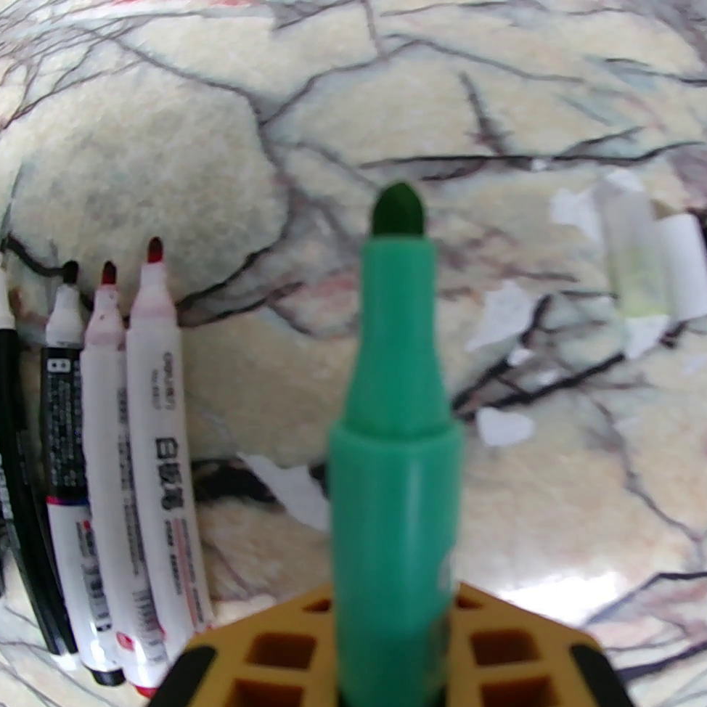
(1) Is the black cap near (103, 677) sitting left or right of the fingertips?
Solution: Easy: left.
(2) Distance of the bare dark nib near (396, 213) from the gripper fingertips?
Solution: 7.4 cm, roughly.
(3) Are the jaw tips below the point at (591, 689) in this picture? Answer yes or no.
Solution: No.
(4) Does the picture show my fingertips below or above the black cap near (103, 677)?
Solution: The fingertips appear above the black cap near (103, 677) in the picture.
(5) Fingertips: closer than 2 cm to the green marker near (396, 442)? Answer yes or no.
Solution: No
